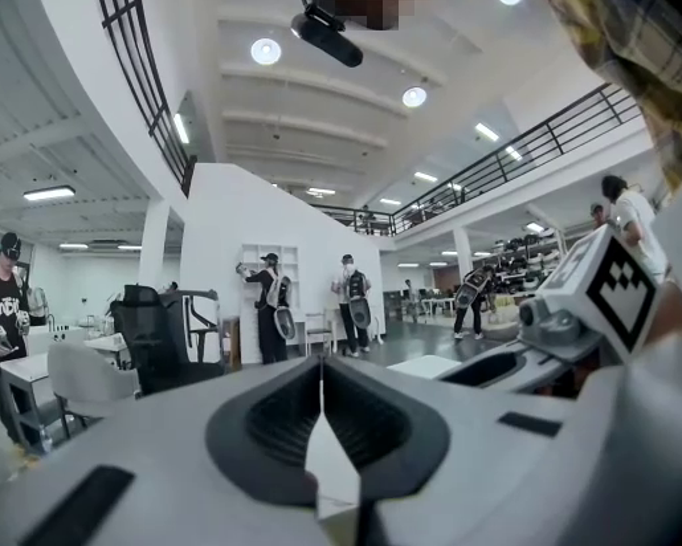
Point x=376, y=293 appears at a camera distance of 4.19 metres.
Point x=376, y=97 has a depth from the camera of 4.15 metres.
Looking through the camera, point x=246, y=178 is about 3.31 metres away.
Point x=293, y=305 is at a depth of 3.28 metres.
Measured point to point, point x=293, y=305 and point x=376, y=293 are 1.81 metres apart.
